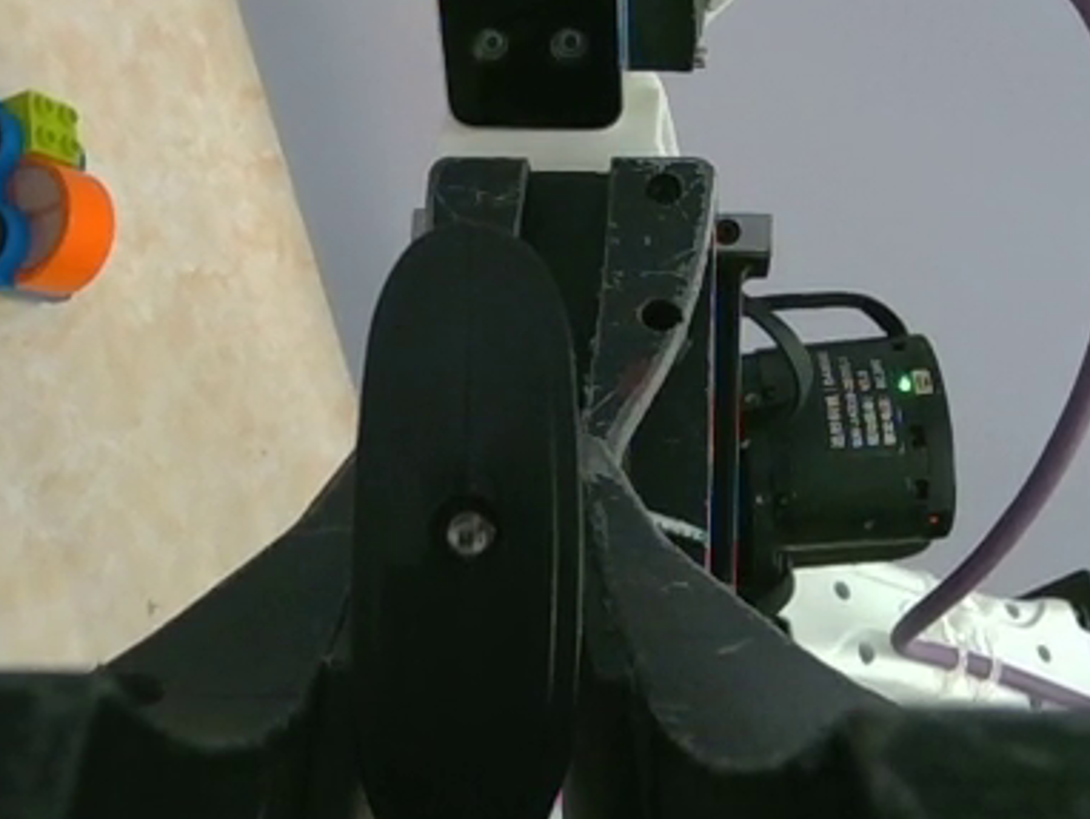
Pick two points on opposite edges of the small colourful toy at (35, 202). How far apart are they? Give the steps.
Physical size: about 10.1 cm
Edge pixels: (28, 92), (41, 297)
Size in the image = sqrt((41 - 28)^2 + (297 - 92)^2) = 205 px
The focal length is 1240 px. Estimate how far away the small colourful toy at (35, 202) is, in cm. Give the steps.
Distance from the camera = focal length * physical size / size in the image = 1240 * 10.1 / 205 = 61.1 cm
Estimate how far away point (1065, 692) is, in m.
0.46
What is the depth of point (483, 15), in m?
0.28
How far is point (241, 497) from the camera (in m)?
0.74
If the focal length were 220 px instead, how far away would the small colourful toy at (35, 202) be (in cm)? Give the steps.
Distance from the camera = focal length * physical size / size in the image = 220 * 10.1 / 205 = 10.8 cm
